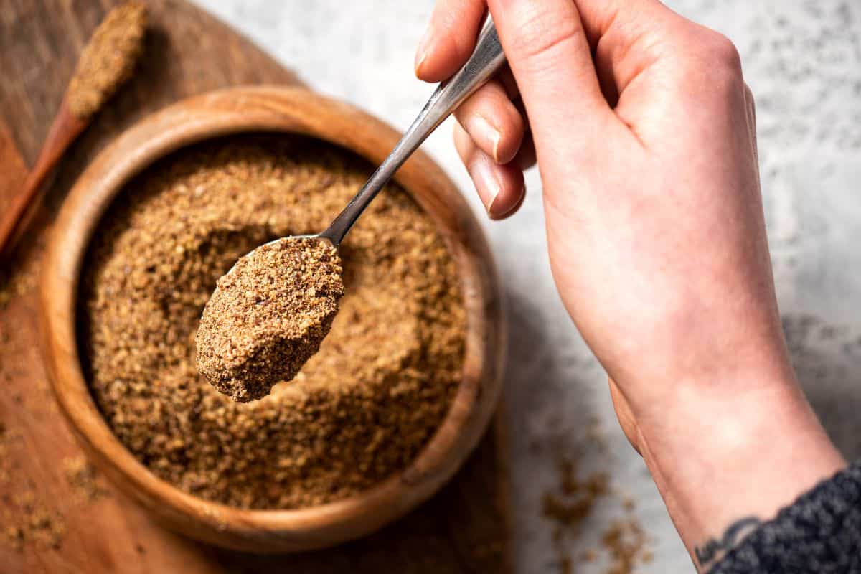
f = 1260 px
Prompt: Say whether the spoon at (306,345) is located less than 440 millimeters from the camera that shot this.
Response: Yes

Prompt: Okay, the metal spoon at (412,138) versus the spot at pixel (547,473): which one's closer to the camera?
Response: The metal spoon at (412,138)

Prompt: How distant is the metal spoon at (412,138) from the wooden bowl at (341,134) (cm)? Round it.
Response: 5 centimeters

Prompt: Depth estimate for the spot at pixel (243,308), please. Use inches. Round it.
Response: 13 inches

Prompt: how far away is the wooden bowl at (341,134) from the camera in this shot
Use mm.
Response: 390 millimeters

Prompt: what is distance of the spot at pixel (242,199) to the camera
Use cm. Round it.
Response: 39 centimeters

